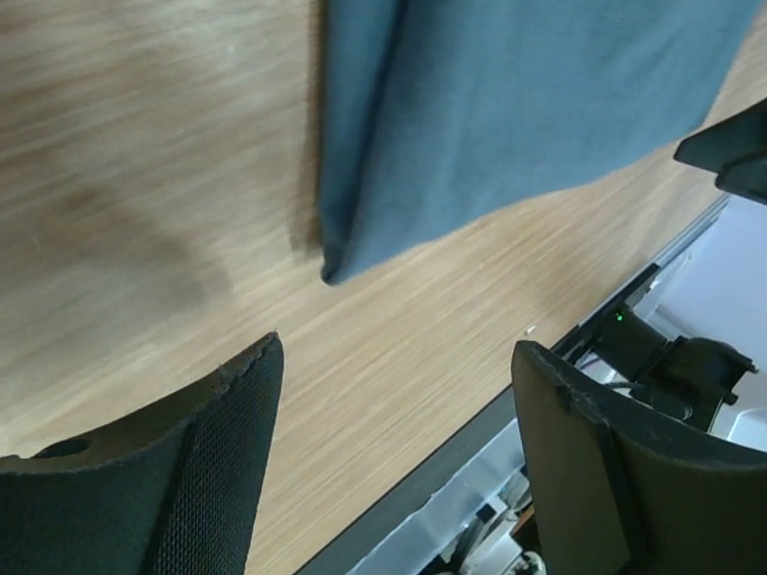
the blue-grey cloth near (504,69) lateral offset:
right: 3 cm
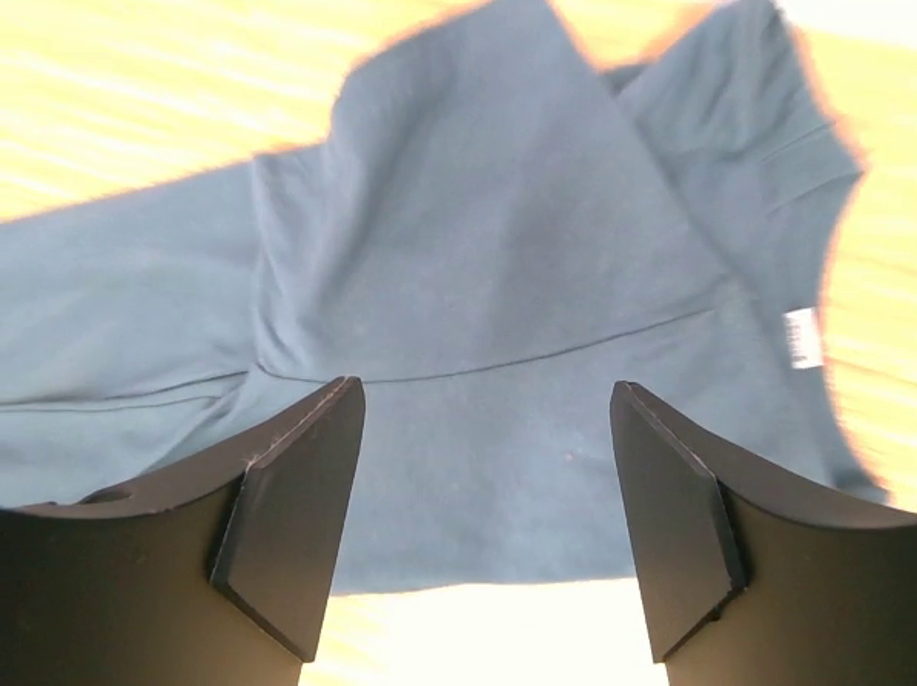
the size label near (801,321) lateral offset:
right: 14 cm
